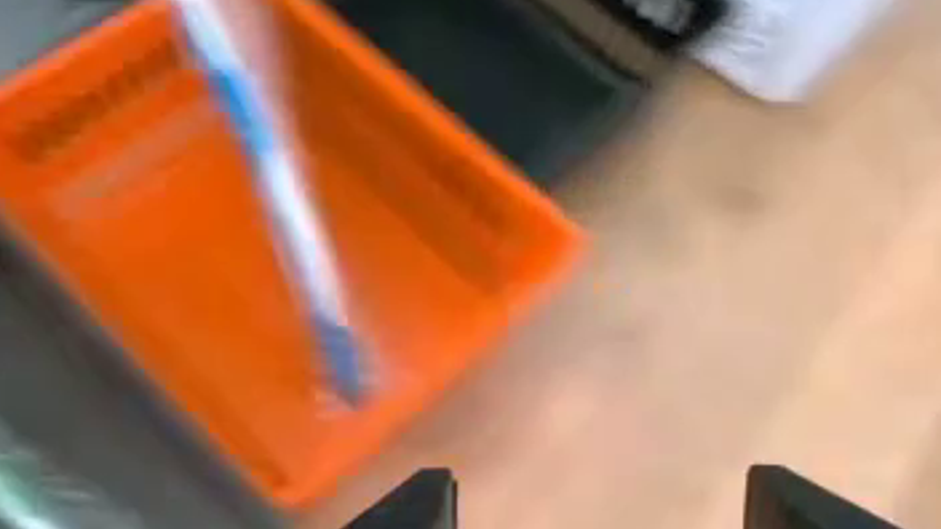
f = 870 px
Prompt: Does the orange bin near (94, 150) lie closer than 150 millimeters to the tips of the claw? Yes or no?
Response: No.

